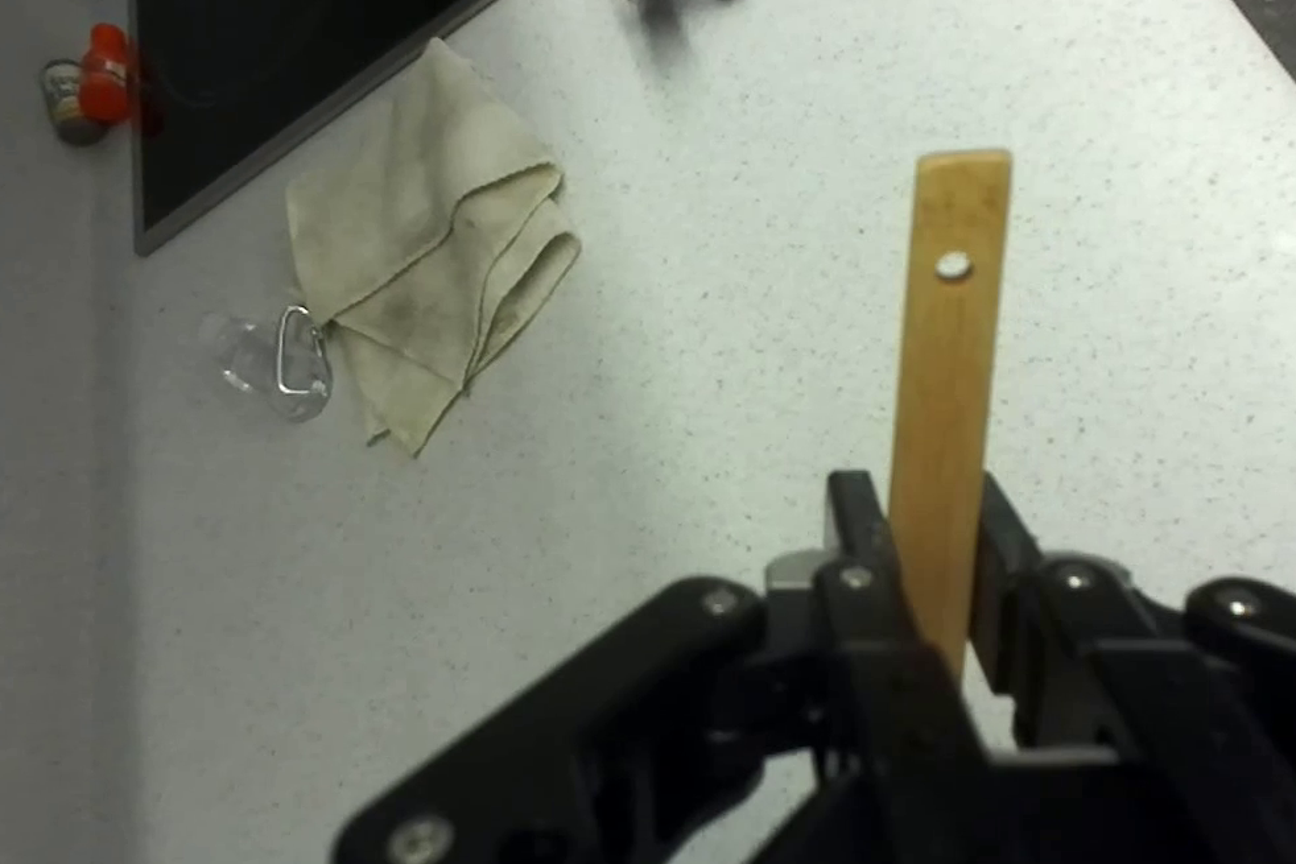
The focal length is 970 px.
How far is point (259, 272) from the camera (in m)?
0.548
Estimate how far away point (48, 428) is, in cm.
56.6
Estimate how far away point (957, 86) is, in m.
0.374
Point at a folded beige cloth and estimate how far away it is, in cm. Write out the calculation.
Location: (432, 223)
Opposite edges: (337, 335), (537, 137)
Size in pixels = √((537 - 337)² + (335 - 137)²) = 281 px
Real size ≈ 14.6 cm
Distance = focal length × real size / size in pixels = 970 × 14.6 / 281 = 50.4 cm
